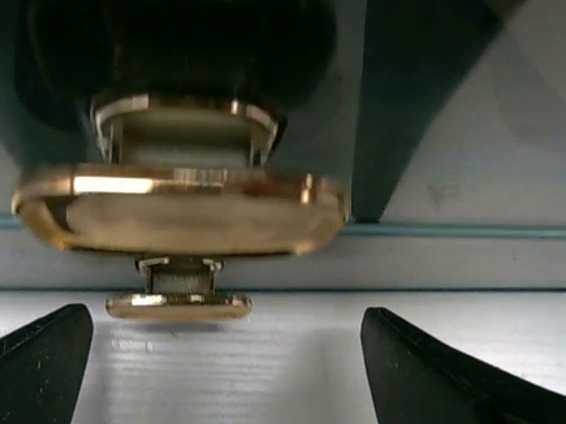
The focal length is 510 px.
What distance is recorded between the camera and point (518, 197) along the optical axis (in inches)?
4.83

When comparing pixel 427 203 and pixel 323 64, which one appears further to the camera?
pixel 427 203

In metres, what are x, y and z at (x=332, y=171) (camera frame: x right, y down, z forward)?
(0.010, -0.008, 0.102)

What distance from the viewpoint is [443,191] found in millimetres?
116

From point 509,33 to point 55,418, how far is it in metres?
0.12

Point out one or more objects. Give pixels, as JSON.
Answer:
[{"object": "drawer handle", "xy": [180, 210]}]

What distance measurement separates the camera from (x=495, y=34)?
6.9 centimetres

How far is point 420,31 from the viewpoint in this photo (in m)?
0.07

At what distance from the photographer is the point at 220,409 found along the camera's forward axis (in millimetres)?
172

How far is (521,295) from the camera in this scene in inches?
8.36

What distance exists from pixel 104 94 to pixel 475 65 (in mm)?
53

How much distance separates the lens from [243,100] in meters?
0.08

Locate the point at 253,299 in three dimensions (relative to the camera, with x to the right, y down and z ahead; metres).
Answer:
(-0.011, 0.033, 0.187)

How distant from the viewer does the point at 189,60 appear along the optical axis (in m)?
0.07

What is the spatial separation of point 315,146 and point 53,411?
0.290 ft

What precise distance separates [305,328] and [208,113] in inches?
5.04

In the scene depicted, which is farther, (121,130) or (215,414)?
(215,414)

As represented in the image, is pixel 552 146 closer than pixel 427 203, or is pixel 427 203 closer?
pixel 552 146
